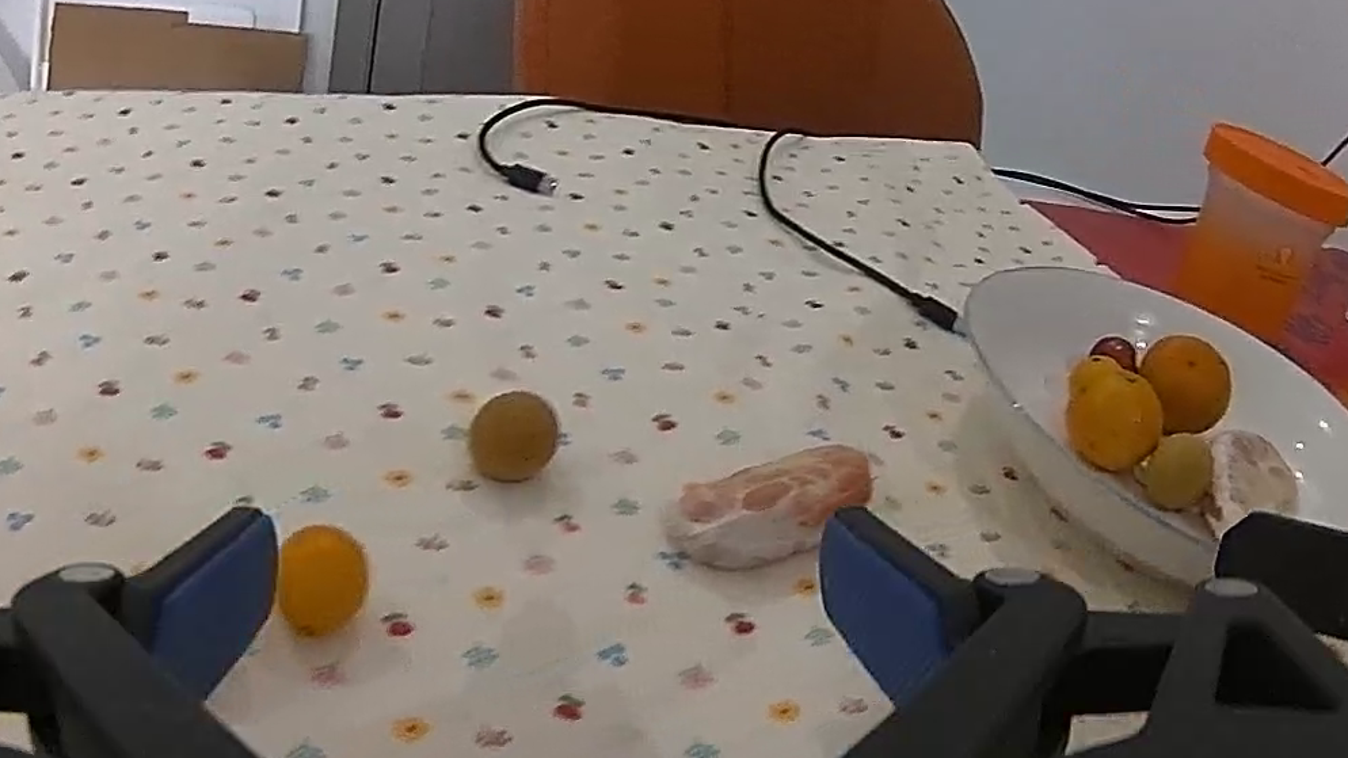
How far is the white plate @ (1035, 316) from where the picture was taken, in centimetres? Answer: About 39 cm
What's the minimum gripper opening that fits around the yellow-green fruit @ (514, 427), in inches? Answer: About 1 in
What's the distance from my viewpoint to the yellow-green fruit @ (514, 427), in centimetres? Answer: About 29 cm
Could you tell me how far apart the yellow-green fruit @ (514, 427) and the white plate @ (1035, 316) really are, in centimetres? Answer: About 24 cm
